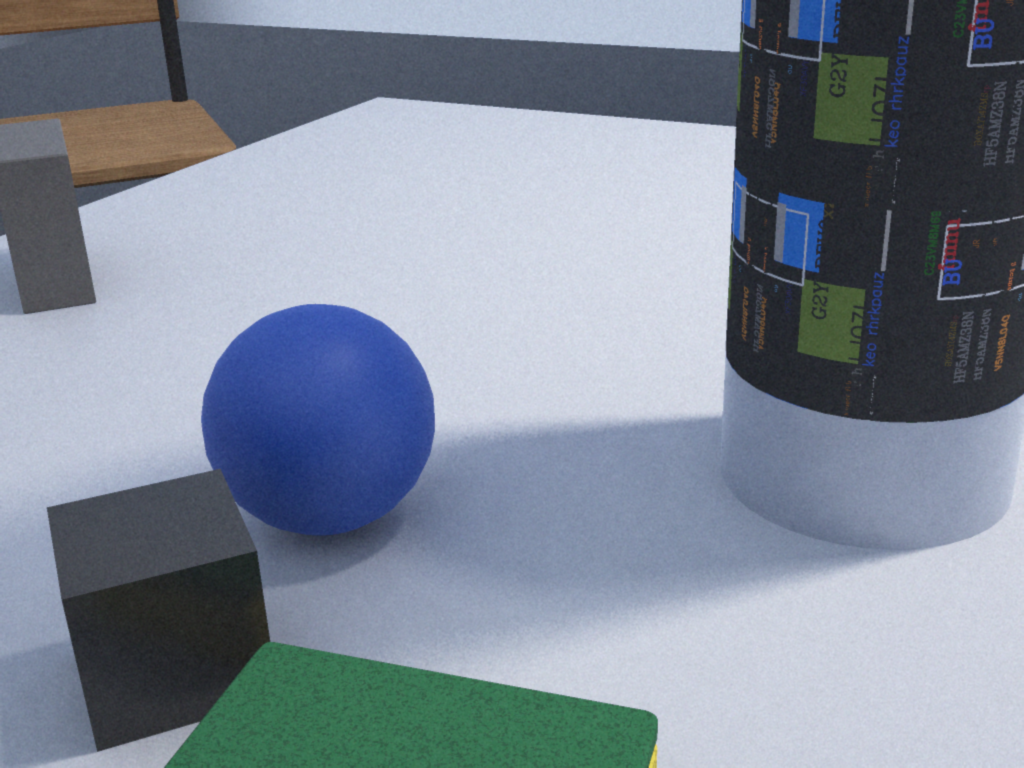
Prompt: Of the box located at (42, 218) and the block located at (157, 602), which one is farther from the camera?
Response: The box.

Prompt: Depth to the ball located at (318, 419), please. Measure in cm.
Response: 31 centimetres.

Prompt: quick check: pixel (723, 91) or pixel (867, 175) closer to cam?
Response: Pixel (867, 175).

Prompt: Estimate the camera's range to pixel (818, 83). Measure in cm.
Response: 29 centimetres.

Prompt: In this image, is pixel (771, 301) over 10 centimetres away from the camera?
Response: Yes.

